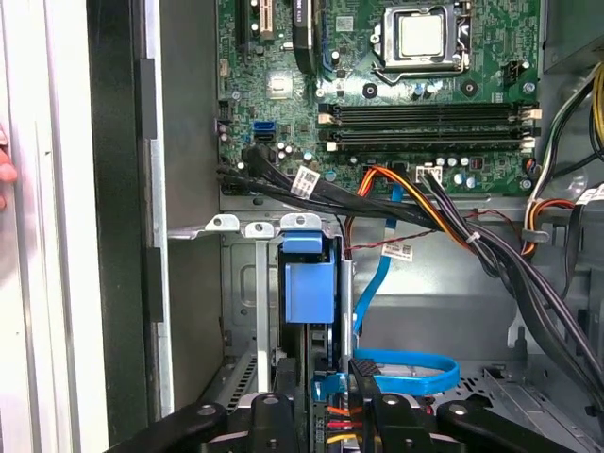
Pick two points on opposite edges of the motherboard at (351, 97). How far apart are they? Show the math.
Physical size ≈ 24.4 cm
Opposite edges: (219, 97), (536, 97)
Size in the image = 536 − 219 = 317 px
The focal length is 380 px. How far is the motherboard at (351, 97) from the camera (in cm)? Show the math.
Distance = focal length × physical size / size in the image = 380 × 24.4 / 317 = 29.2 cm
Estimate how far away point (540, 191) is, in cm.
27.3
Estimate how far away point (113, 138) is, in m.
0.147
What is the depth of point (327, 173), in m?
0.292
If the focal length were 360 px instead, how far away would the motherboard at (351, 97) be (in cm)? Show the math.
Distance = focal length × physical size / size in the image = 360 × 24.4 / 317 = 27.7 cm
